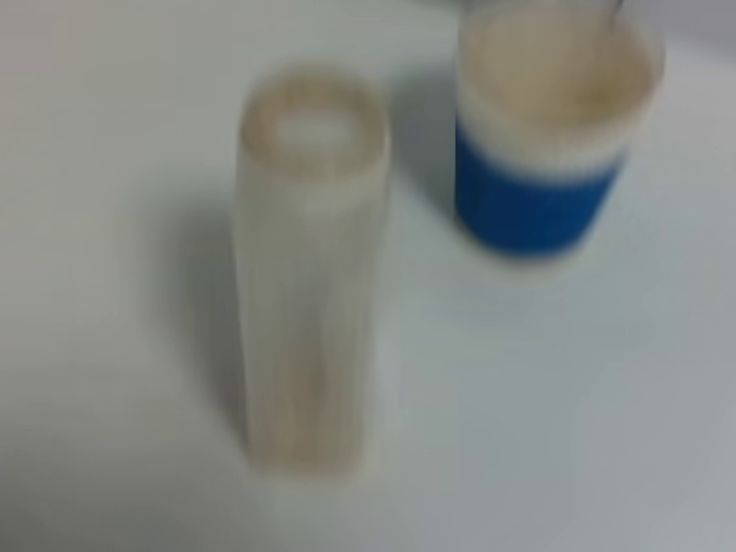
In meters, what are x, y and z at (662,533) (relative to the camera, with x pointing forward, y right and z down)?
(0.421, 0.107, 0.093)

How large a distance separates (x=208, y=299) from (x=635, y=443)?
0.18 metres

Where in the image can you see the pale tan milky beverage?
(312,393)

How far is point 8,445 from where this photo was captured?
42.8 centimetres

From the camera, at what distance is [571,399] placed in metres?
0.46

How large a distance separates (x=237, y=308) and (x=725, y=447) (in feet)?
0.66

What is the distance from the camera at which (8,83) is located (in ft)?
1.87

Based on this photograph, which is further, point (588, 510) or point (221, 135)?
point (221, 135)

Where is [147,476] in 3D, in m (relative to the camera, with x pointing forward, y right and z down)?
(0.422, -0.079, 0.071)

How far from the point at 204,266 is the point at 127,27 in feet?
0.58

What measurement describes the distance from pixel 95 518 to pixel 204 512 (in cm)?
3.7

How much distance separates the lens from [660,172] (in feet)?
1.84

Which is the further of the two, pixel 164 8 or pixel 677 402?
pixel 164 8

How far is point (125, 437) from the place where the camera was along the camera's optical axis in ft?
1.42

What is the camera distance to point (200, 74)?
1.922 ft

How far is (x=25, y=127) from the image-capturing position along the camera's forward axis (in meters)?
0.55

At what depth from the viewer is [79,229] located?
506 mm
